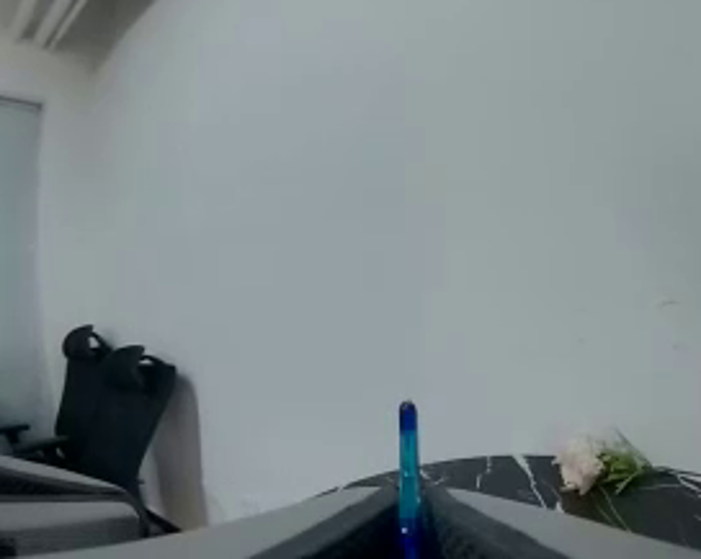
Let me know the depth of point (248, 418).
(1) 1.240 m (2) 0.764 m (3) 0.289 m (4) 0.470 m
(1)
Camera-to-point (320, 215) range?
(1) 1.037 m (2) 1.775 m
(1)
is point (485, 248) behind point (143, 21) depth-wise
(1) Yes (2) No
(2)
